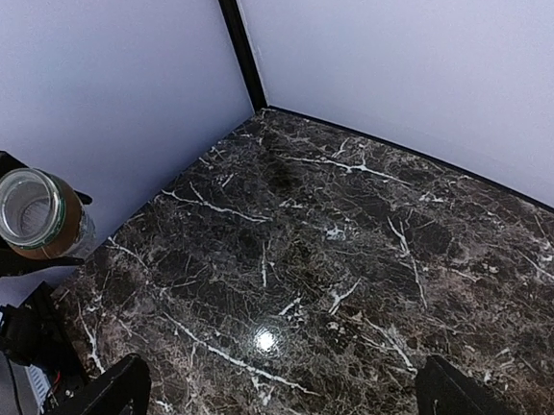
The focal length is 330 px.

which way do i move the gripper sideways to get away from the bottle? right
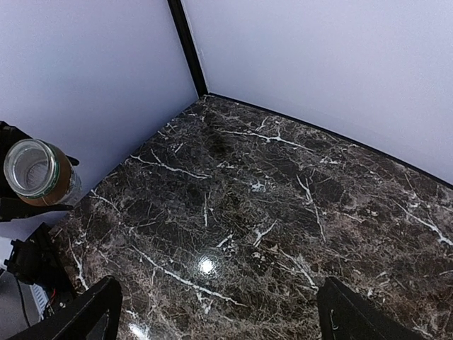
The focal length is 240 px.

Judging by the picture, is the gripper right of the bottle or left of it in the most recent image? right
